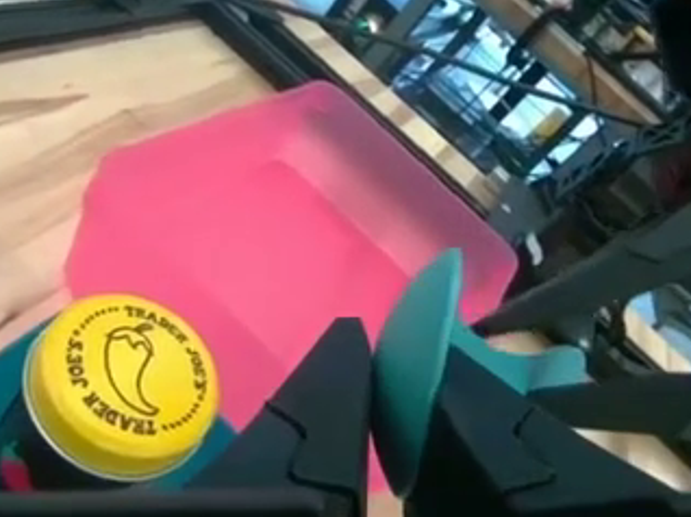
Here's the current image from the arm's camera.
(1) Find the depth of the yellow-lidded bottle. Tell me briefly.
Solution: The yellow-lidded bottle is at a depth of 6.9 in.
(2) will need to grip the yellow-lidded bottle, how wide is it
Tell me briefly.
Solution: In reality, the yellow-lidded bottle is 1.9 in wide.
